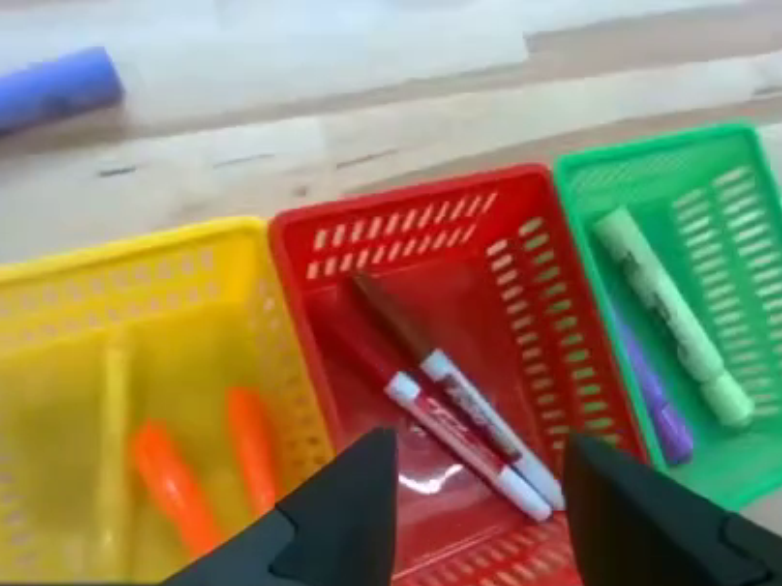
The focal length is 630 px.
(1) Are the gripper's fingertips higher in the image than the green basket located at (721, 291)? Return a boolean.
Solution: false
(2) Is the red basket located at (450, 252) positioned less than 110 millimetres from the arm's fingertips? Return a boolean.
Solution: false
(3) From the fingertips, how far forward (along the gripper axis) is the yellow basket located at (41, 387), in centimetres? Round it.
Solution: 11 centimetres
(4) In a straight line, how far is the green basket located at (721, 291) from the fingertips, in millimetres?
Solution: 246 millimetres
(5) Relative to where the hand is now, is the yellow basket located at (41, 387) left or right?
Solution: left
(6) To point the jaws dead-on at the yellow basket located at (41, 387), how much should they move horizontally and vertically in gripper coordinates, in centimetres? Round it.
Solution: left: 15 centimetres; down: 3 centimetres
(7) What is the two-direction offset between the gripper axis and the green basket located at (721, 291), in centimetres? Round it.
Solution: right: 13 centimetres; down: 2 centimetres
